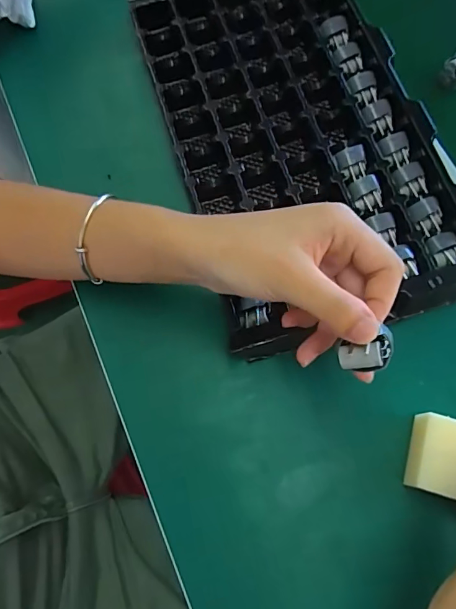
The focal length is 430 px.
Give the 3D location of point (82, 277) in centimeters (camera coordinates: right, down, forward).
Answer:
(-11.1, -1.8, 32.9)

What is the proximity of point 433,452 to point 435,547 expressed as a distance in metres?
0.063

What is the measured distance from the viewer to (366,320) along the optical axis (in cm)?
22.1

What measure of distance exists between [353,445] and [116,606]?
278mm

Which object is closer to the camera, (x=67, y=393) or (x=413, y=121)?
(x=413, y=121)

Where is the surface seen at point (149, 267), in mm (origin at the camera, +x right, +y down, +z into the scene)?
(-51, -22, 283)

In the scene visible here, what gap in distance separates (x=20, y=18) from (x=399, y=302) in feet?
1.398

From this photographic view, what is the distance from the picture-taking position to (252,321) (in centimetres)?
31.6

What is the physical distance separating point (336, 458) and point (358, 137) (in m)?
0.252

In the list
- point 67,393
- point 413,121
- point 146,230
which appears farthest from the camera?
point 67,393

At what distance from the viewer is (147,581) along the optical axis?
0.410m

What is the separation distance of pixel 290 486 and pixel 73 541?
10.04 inches

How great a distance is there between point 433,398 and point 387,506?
8.5 centimetres

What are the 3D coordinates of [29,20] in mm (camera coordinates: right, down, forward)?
(-189, -266, 419)

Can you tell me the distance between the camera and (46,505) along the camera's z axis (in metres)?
0.394

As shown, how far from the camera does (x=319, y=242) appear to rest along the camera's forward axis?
0.783ft

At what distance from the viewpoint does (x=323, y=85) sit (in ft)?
1.267

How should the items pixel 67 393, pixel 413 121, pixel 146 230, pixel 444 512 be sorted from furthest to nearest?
pixel 67 393 > pixel 413 121 > pixel 444 512 > pixel 146 230

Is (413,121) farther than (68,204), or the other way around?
(413,121)

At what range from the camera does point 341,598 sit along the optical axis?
0.275 metres

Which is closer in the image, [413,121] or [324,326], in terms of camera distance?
[324,326]

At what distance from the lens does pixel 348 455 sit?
0.307 m

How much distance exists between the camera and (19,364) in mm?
474
